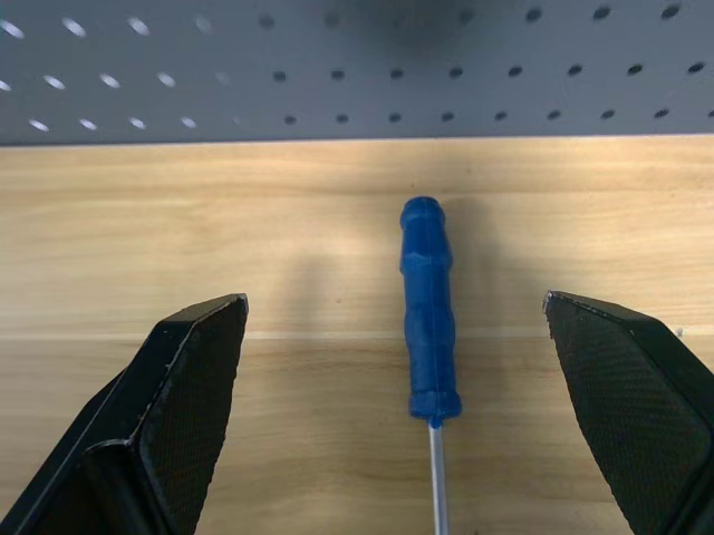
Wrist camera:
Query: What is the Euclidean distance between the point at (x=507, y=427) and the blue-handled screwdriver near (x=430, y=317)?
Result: about 4.9cm
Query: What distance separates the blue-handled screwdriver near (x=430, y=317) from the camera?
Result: about 15.2cm
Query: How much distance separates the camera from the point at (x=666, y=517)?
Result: about 6.4cm
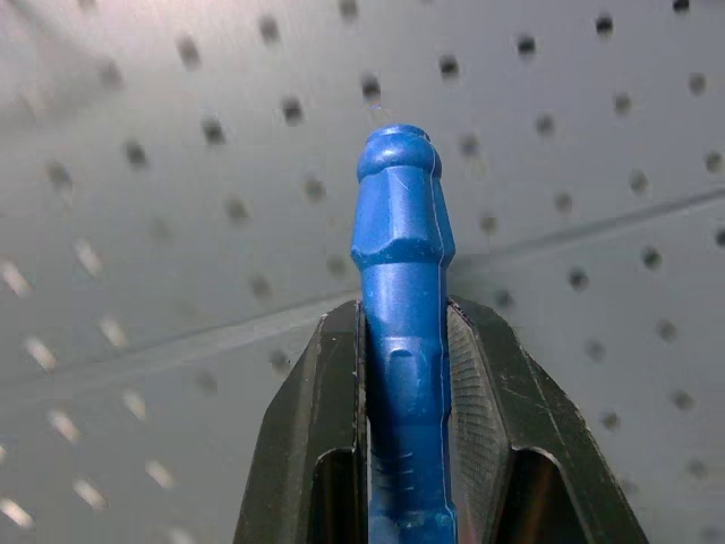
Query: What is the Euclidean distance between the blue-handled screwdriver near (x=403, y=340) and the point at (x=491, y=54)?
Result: about 12.2cm
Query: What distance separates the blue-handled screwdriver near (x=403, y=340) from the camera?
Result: about 8.9cm
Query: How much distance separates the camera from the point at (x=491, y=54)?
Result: about 15.8cm
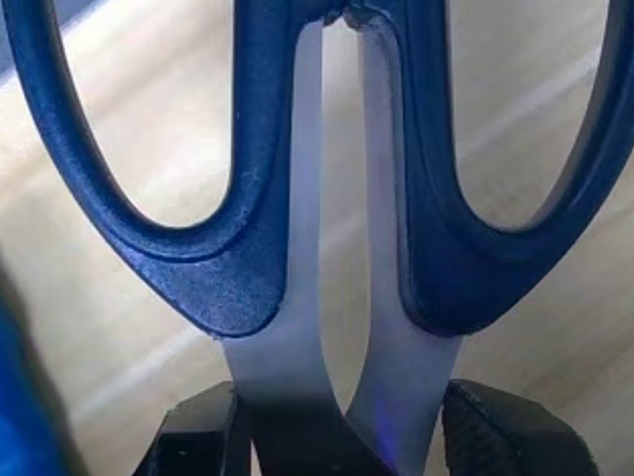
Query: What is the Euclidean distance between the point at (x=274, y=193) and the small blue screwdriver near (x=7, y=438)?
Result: about 12.6cm
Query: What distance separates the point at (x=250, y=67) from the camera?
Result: about 8.7cm
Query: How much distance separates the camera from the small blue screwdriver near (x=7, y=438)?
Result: about 17.7cm
